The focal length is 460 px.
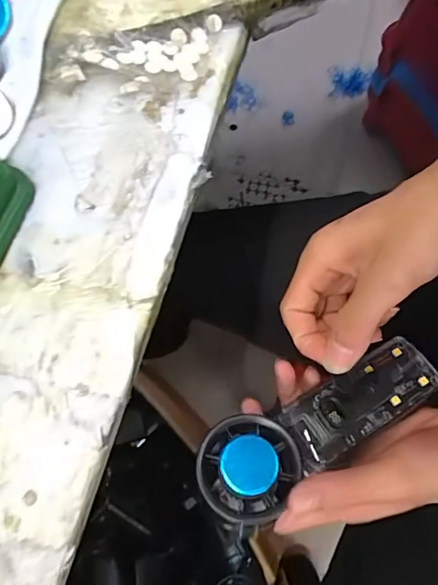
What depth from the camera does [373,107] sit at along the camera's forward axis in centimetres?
110.8

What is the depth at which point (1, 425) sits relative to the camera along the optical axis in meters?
0.224

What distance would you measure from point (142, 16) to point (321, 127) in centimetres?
98.7

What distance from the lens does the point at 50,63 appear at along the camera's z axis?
0.283 metres

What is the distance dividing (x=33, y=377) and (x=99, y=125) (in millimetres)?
151

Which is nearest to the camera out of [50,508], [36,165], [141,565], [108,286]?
[50,508]

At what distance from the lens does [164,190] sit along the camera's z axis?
0.882 ft

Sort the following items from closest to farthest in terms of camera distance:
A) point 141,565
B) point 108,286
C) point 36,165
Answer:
1. point 108,286
2. point 36,165
3. point 141,565

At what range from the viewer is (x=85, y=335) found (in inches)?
9.41

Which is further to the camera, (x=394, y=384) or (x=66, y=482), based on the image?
(x=394, y=384)

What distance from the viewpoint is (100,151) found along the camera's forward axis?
0.913 ft

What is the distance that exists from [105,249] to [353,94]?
44.41 inches

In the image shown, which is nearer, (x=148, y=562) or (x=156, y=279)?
(x=156, y=279)

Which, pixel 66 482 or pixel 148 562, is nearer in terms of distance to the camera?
pixel 66 482

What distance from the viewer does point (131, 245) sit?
0.259 m

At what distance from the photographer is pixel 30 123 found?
0.284m

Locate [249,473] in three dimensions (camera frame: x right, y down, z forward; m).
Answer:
(0.017, 0.096, 0.244)

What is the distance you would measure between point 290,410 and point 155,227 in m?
0.137

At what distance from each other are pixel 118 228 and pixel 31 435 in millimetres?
113

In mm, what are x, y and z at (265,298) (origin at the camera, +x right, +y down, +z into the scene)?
(55, 7, 529)

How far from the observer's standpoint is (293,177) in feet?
3.703

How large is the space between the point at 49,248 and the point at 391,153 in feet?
3.715

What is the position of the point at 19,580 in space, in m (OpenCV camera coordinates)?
(-0.084, 0.122, 0.203)
